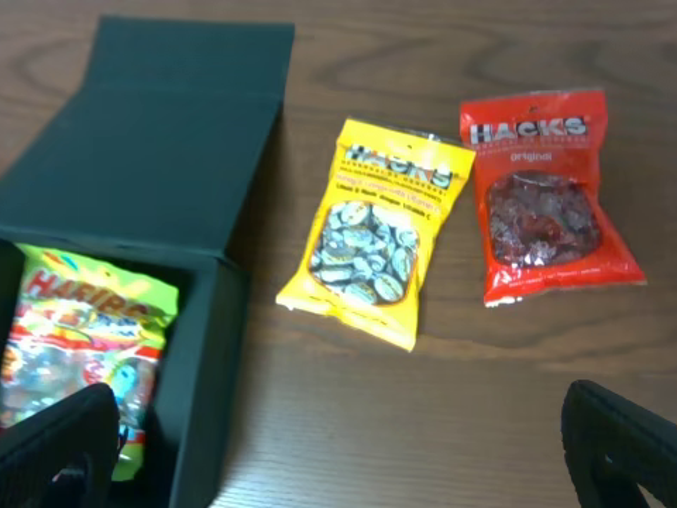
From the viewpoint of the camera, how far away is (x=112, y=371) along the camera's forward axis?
356mm

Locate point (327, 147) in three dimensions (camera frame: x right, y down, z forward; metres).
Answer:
(-0.009, -0.094, 0.404)

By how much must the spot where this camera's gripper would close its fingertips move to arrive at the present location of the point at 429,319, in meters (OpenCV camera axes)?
(0.074, 0.018, 0.273)

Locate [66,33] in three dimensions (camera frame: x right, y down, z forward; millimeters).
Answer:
(-273, -222, 451)

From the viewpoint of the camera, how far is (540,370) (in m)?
0.353

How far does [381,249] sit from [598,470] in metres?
0.279

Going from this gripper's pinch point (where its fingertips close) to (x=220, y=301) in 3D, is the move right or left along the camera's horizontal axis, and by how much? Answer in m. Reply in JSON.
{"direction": "left", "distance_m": 0.082}

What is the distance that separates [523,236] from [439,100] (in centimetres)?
14.4

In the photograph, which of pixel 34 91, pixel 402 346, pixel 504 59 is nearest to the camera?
pixel 402 346

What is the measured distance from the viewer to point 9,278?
1.201 ft

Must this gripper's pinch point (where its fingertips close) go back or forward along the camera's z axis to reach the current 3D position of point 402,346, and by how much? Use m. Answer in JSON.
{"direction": "forward", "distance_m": 0.254}

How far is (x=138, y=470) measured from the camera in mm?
356

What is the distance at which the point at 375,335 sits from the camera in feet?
1.154

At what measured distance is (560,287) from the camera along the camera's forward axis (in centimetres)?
34.6

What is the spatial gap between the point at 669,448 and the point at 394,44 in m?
0.417

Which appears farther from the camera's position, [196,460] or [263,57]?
[263,57]

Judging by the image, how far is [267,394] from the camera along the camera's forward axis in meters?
0.366

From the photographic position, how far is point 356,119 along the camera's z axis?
0.402 meters

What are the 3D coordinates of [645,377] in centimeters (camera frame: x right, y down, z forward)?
(23.2, 9.3, 34.6)

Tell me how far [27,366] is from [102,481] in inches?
13.32

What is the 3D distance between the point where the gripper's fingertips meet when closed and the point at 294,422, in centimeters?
28.5

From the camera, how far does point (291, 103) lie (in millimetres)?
416

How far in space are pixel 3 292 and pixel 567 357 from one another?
0.450m

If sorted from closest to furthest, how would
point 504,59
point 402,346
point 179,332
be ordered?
point 402,346 → point 179,332 → point 504,59

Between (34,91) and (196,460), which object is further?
(34,91)

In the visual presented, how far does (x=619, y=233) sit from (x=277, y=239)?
280 mm

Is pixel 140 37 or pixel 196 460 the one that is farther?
pixel 140 37
